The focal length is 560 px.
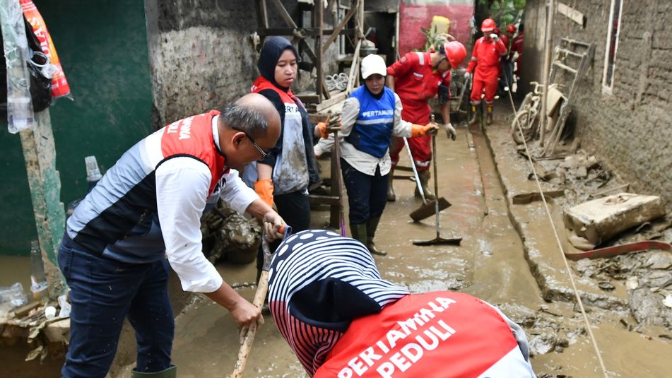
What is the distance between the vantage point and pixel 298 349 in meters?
1.55

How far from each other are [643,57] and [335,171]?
3.69m

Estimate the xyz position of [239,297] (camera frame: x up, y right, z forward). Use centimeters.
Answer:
(-46, -41, 234)

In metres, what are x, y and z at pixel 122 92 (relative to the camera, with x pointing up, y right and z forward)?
(0.71, -1.58, 4.17)

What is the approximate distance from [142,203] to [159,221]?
0.10 meters

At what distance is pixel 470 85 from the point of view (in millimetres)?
12834

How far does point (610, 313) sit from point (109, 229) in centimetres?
347

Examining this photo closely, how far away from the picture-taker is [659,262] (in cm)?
454

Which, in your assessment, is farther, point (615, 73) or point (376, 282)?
point (615, 73)

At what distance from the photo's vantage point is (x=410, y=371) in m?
1.27

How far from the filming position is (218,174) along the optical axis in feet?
7.36

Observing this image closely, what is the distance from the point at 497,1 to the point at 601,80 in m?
15.8

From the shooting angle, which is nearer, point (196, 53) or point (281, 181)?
point (281, 181)

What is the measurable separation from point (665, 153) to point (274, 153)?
12.9ft

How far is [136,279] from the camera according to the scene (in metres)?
2.46

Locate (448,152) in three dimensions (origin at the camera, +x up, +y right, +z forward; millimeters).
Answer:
(648, 1988, 9967)

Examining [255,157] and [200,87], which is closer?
[255,157]

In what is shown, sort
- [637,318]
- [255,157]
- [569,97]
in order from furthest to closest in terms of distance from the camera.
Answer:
1. [569,97]
2. [637,318]
3. [255,157]

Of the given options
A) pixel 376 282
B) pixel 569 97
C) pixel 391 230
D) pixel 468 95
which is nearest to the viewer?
pixel 376 282

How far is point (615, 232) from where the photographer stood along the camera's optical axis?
502cm

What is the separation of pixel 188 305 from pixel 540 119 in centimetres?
699

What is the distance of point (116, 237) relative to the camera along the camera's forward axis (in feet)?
7.53

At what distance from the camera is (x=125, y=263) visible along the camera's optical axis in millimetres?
2368
